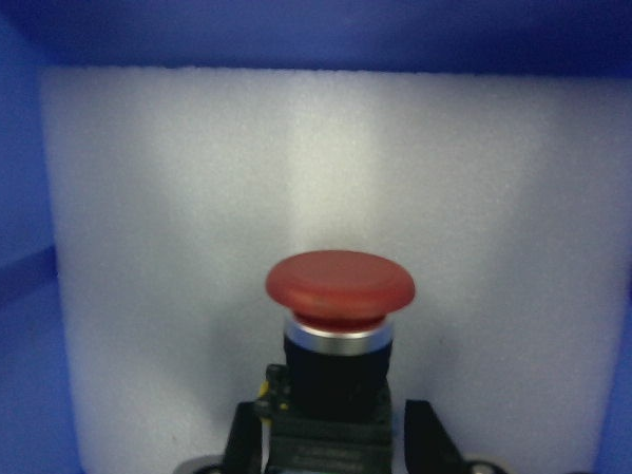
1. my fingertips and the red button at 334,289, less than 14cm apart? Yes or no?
Yes
